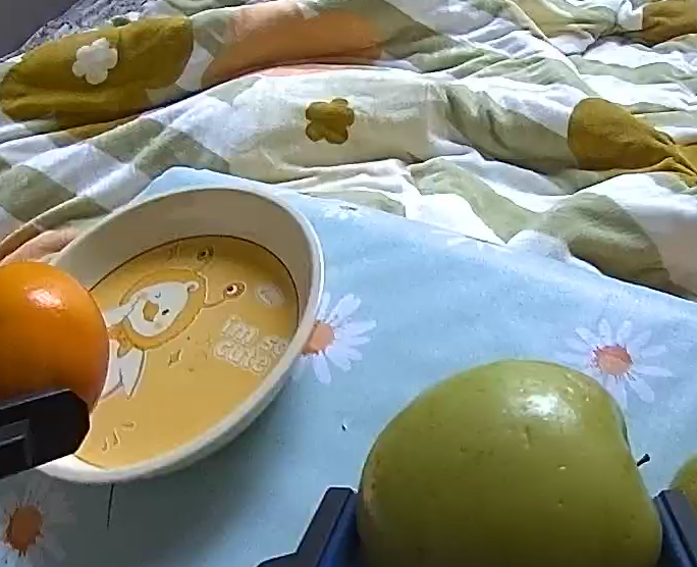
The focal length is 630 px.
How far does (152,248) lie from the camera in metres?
0.40

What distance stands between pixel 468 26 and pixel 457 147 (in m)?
0.28

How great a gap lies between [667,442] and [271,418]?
0.19 m

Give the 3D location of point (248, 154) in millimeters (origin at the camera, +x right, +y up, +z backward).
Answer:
(-132, 163, -785)

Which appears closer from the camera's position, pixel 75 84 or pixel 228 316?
pixel 228 316

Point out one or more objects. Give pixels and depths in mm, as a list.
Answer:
- big green apple (508, 505): 85 mm
- rumpled flowered quilt (501, 110): 722 mm
- daisy tablecloth (501, 304): 322 mm

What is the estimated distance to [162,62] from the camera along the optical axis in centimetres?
89.8

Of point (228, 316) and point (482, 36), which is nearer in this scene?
point (228, 316)

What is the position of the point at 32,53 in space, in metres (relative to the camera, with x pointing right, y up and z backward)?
(-0.545, 0.382, -0.899)

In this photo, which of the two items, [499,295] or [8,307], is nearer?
[8,307]

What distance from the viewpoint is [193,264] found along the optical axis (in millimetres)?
382

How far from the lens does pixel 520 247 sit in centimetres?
51.5

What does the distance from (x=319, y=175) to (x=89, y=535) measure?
1.821 ft

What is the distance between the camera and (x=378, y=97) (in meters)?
0.77

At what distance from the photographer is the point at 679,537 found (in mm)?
86

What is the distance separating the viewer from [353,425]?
0.29 meters

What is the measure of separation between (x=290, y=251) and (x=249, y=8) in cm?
69.1

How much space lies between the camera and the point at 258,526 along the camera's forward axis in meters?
0.26
